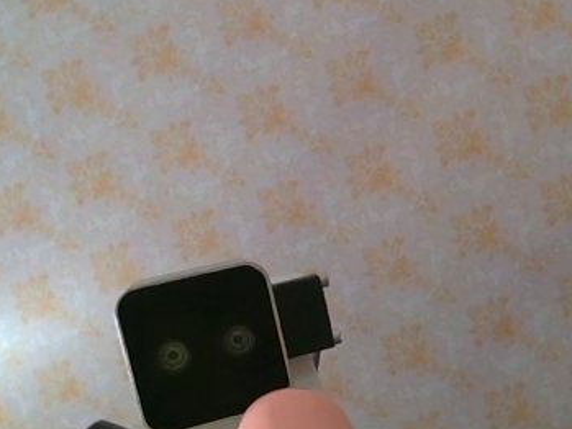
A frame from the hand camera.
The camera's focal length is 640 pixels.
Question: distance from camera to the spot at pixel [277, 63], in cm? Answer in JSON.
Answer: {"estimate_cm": 65.5}

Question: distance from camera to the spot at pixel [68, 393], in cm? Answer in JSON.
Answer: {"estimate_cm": 69.5}

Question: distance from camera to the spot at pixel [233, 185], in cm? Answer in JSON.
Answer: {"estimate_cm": 66.4}

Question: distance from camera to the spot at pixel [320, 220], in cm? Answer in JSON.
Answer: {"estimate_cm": 65.5}

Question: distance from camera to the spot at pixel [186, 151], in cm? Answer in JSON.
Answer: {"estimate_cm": 66.9}

